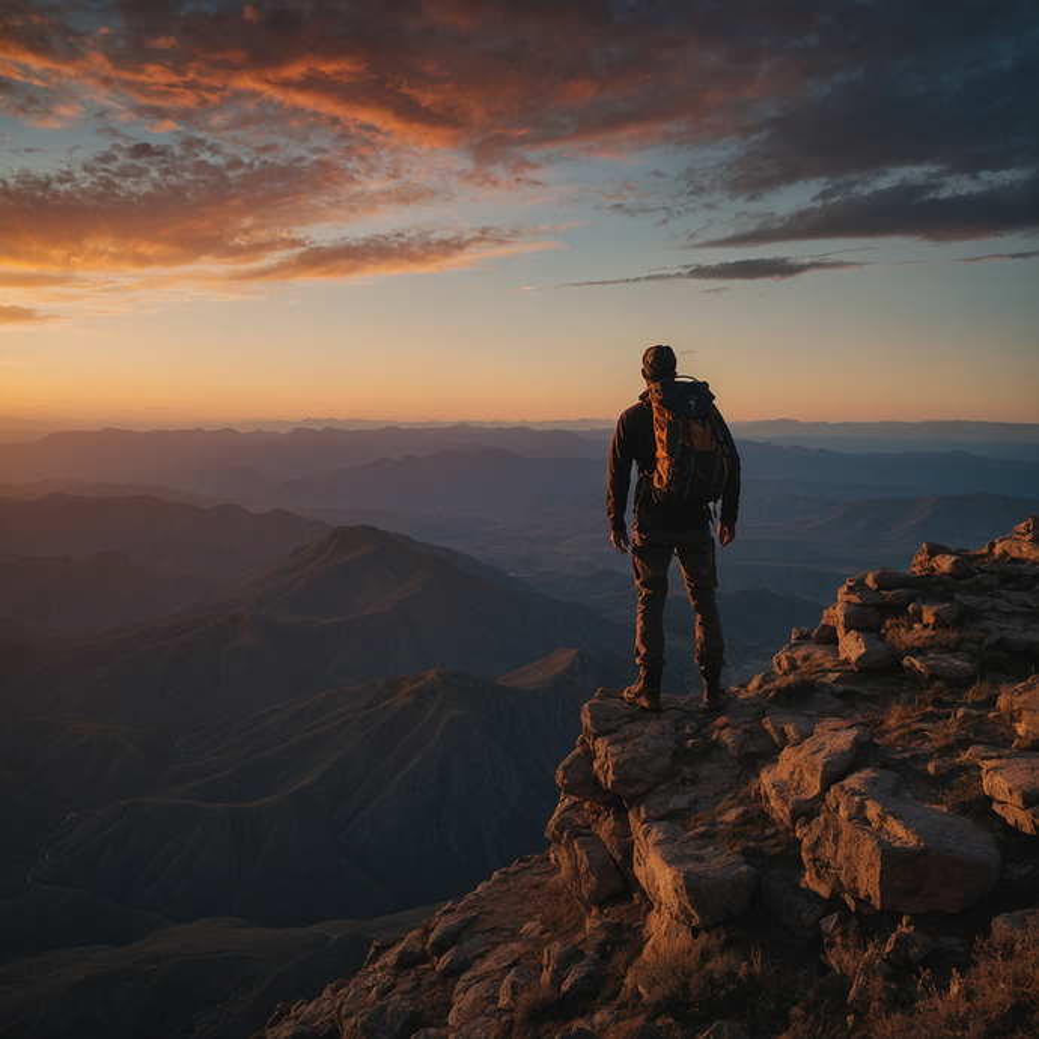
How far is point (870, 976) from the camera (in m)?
4.03
